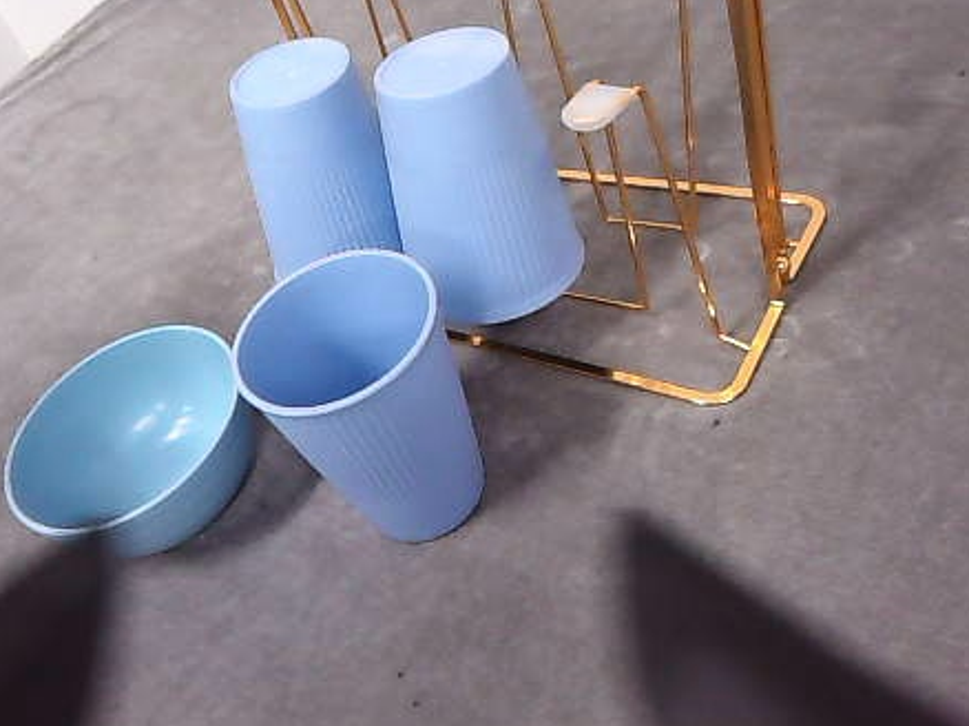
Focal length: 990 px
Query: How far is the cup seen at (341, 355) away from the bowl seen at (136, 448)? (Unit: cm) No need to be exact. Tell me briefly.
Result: Straight-line distance, the cup seen at (341, 355) to the bowl seen at (136, 448): 15 cm.
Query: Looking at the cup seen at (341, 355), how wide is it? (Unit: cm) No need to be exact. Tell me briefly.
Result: The width of the cup seen at (341, 355) is 7 cm.
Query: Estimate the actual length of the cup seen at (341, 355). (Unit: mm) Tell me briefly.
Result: The object referred to as the cup seen at (341, 355) is roughly 119 mm long.
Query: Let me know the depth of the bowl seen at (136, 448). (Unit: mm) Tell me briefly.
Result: The camera is separated from the bowl seen at (136, 448) by 509 mm.
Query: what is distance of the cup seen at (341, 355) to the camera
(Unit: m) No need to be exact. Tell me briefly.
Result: From the viewpoint of this photo, the cup seen at (341, 355) is 0.43 m away.
